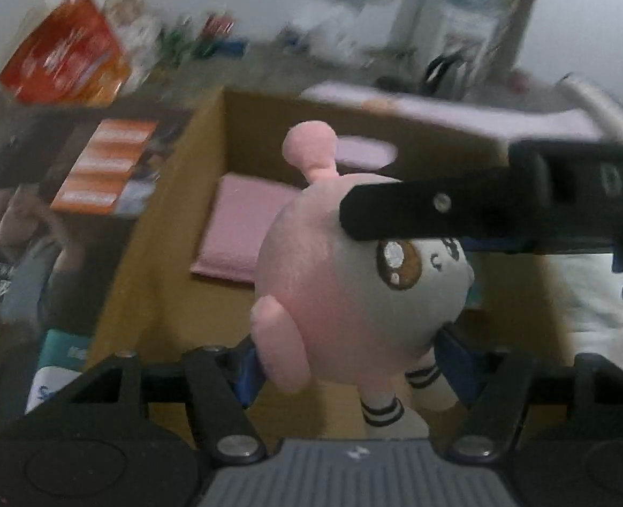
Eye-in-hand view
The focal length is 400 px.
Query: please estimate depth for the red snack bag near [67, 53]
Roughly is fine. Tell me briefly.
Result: Around 1.00 m.
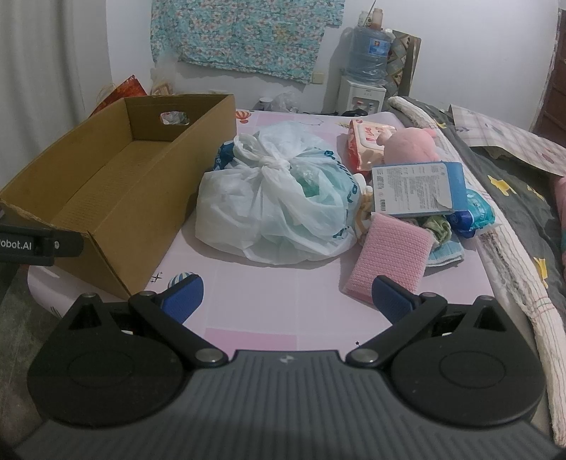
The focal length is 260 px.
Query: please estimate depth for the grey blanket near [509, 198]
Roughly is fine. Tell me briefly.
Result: Around 0.41 m.
